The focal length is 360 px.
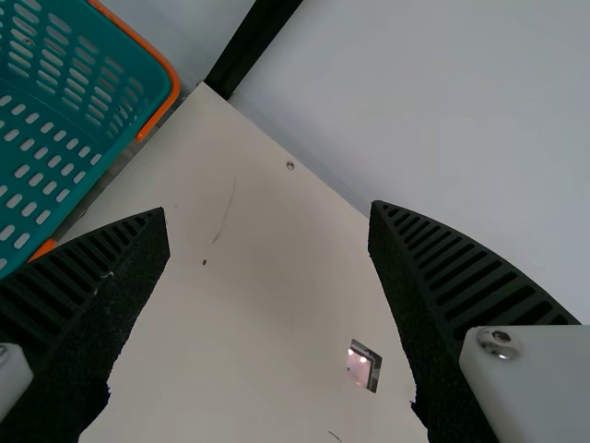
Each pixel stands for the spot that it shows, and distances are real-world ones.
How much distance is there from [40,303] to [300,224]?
0.44 meters

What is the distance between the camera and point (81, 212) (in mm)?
353

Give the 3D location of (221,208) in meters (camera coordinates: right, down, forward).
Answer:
(-0.091, -0.009, 0.447)

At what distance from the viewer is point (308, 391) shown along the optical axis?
17.00 inches

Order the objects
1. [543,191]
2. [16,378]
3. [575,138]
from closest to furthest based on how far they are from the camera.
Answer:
[16,378]
[575,138]
[543,191]

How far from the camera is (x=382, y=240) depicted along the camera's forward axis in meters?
0.12

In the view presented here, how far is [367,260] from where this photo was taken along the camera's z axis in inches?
22.60

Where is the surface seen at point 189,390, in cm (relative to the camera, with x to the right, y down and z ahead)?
(-10.5, 17.4, 35.4)

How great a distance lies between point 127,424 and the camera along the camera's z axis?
0.32 metres

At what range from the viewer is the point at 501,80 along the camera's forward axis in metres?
0.43

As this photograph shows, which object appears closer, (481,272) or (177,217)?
(481,272)

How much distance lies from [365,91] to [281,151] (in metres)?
0.15

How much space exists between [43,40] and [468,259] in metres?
0.52

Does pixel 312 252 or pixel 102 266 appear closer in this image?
pixel 102 266

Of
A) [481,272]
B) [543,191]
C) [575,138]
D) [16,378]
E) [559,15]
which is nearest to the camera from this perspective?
[16,378]

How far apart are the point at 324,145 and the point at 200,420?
0.41 m

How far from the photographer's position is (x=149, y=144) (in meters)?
0.42

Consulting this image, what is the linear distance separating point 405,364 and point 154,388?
1.214ft

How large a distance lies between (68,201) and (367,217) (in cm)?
47.9

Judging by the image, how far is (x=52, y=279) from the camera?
0.295 ft

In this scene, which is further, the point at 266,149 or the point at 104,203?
the point at 266,149

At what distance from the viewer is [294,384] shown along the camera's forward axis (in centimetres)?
42.4

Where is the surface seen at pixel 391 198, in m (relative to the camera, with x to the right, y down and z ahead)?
(0.166, -0.029, 0.622)
